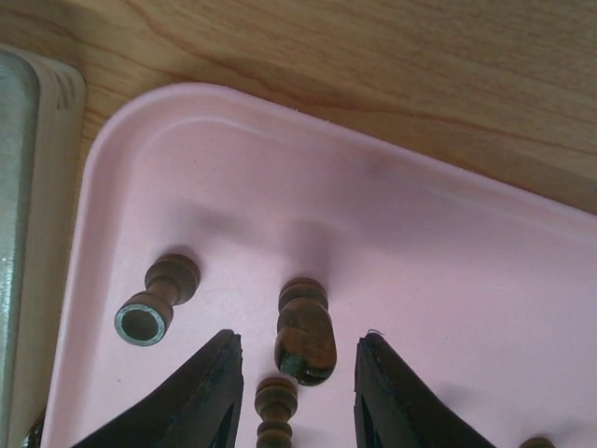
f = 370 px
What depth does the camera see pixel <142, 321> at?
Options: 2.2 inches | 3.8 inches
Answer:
3.8 inches
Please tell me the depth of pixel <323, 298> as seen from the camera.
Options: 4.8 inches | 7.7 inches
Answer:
4.8 inches
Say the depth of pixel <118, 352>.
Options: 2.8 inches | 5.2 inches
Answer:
5.2 inches
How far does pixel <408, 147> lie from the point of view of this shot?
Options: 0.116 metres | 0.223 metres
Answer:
0.116 metres
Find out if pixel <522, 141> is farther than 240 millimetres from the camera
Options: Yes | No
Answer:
No
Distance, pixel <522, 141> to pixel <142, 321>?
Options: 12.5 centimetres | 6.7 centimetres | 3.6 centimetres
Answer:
12.5 centimetres
